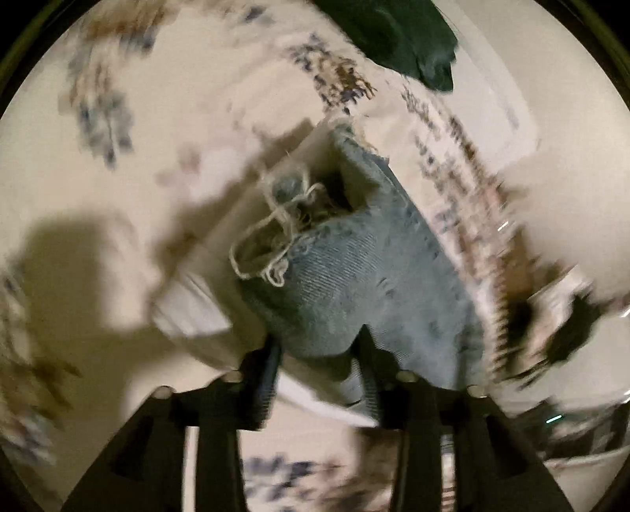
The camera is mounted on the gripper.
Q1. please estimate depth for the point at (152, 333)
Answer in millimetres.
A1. Seen from the camera, the point at (152, 333) lies at a depth of 184 mm.

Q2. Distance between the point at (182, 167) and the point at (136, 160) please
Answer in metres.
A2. Taking depth into account, the point at (182, 167) and the point at (136, 160) are 0.060 m apart.

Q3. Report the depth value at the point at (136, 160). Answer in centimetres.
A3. From where the picture was taken, the point at (136, 160) is about 19.5 cm away.

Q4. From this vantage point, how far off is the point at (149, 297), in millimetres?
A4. The point at (149, 297) appears at a camera distance of 190 mm.

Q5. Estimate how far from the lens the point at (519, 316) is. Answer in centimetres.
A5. The z-distance from the camera to the point at (519, 316) is 140.1 cm.

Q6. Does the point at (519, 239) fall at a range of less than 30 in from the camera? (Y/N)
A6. N

